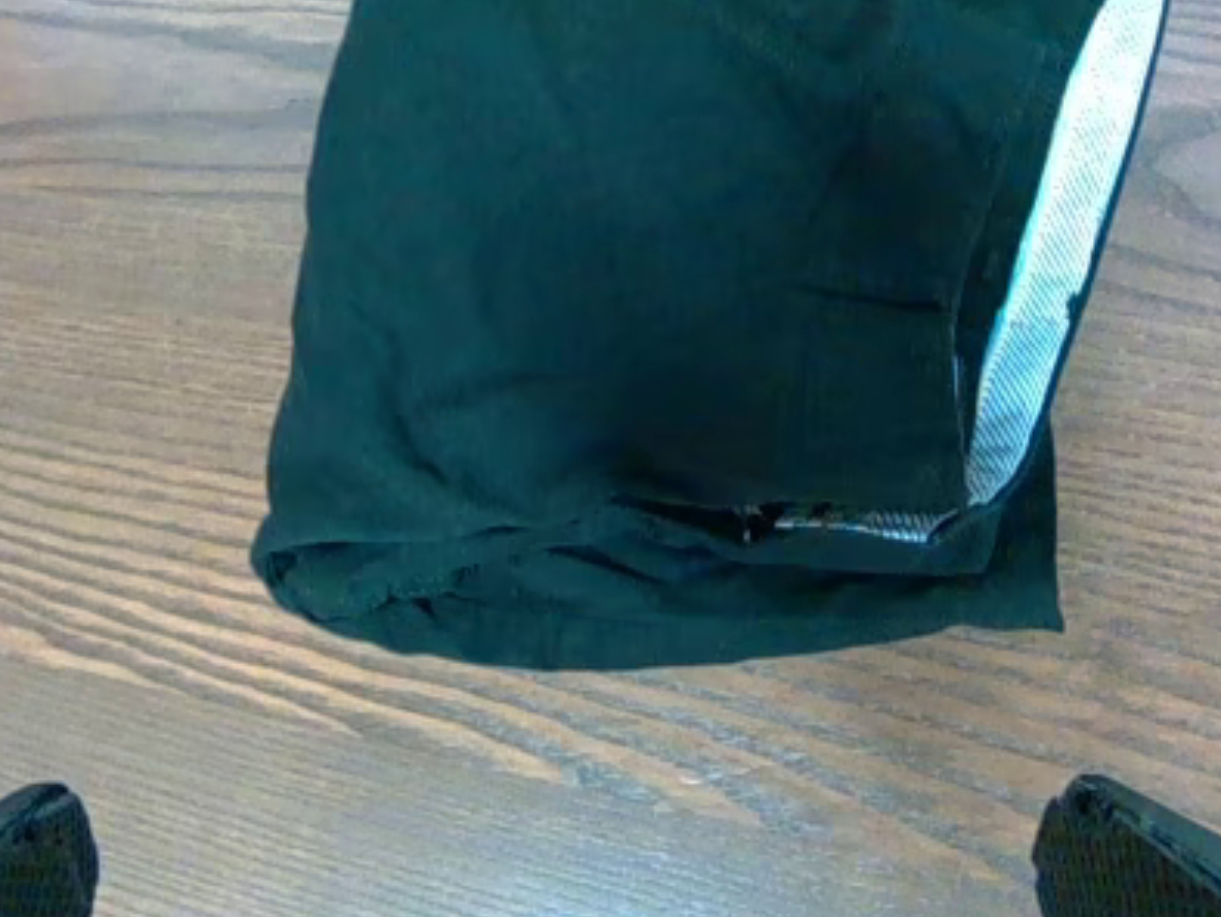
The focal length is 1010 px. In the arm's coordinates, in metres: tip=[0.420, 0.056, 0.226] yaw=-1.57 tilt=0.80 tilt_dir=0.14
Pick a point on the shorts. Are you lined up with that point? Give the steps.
Shorts: pixel (624, 261)
Spot straight below the gripper: (667, 831)
Error right in the picture ≈ -0.008 m
Error up in the picture ≈ 0.169 m
Picture right, in the arm's axes = (cos(yaw), sin(yaw)) = (cos(-1.57), sin(-1.57)) = (0.001, -1.000)
Picture up, in the arm's axes = (-sin(yaw), cos(yaw)) = (1.000, 0.001)
Move = error right × picture right + error up × picture up = -0.008 × (0.001, -1.000) + 0.169 × (1.000, 0.001) = (0.169, 0.008) m
New position = tip + move = (0.420, 0.056) + (0.169, 0.008) = (0.589, 0.064) m
Length of the move = √(0.169² + 0.008²) = 0.169 m
Lined up (within 0.02 m)? 0.169 ≥ 0.02, so no
